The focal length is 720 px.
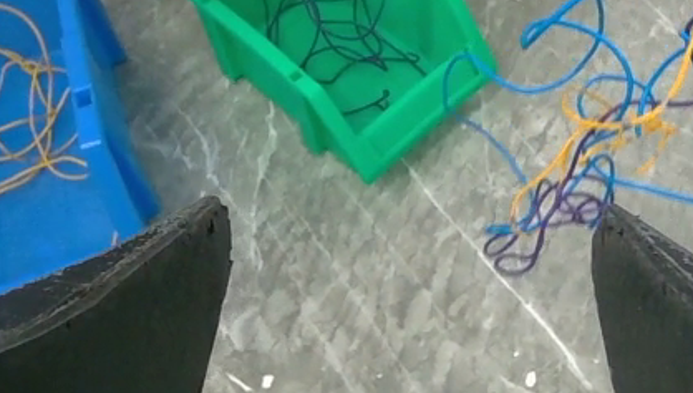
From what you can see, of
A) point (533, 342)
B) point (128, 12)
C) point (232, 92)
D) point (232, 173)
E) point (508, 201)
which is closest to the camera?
point (533, 342)

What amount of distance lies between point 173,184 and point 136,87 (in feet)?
0.297

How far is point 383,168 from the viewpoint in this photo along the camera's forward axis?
0.434m

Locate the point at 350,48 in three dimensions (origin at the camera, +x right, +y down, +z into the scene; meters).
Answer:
(0.004, -0.107, 0.514)

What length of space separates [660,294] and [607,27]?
45.7cm

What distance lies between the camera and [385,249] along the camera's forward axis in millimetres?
437

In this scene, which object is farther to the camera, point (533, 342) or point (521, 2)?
point (521, 2)

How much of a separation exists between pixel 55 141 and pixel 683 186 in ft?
1.348

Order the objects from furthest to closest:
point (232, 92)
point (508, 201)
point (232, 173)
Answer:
point (232, 92), point (232, 173), point (508, 201)

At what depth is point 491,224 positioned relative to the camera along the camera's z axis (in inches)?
17.21

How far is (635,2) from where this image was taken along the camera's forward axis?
51.8cm

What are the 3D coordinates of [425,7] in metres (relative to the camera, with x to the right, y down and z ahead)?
(0.052, -0.125, 0.463)

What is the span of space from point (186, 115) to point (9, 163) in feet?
0.373

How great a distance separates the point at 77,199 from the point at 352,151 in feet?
0.593

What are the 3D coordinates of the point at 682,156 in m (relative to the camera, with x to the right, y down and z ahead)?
(0.220, -0.025, 0.445)

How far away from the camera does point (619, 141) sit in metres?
0.457

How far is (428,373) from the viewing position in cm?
39.7

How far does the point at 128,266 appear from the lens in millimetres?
110

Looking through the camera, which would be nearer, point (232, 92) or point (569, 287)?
point (569, 287)

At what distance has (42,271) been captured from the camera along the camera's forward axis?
1.486ft

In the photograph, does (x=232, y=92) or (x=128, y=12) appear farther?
(x=128, y=12)

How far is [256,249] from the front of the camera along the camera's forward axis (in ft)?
1.468

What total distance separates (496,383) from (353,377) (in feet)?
0.254
